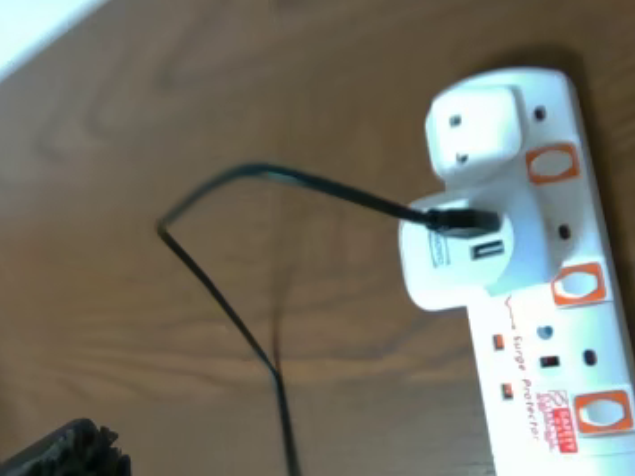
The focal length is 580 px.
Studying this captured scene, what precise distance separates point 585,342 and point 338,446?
0.562 ft

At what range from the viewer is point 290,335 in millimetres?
377

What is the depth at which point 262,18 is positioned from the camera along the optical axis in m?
0.407

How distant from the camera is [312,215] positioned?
1.215ft

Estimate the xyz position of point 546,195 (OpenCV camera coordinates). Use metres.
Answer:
(0.101, -0.019, 0.248)

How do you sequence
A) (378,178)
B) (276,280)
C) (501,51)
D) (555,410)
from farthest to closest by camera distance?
(276,280)
(378,178)
(501,51)
(555,410)

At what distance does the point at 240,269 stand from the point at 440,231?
0.204 metres

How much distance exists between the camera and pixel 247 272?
40.5 cm

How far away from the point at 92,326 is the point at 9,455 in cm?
19.9

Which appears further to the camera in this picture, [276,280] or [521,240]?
[276,280]

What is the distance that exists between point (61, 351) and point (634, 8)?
528 mm

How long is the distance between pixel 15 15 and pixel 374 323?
0.467 meters

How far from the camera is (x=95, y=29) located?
1.784 feet

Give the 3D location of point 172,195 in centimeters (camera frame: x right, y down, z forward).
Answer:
(-11.0, -3.2, 46.1)

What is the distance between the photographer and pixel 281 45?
394 mm

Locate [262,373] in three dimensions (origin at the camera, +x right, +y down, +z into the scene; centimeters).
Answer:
(-3.6, 9.0, 39.2)

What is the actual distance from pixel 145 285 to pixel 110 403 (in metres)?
0.110

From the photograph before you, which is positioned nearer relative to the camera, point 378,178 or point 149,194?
point 378,178

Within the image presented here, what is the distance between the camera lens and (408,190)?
0.325 metres

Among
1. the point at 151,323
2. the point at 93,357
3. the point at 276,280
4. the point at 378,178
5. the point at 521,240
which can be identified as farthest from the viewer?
the point at 93,357

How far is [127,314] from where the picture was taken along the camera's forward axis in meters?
0.492

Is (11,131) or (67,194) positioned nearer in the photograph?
(67,194)

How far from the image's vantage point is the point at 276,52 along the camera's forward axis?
1.302 feet
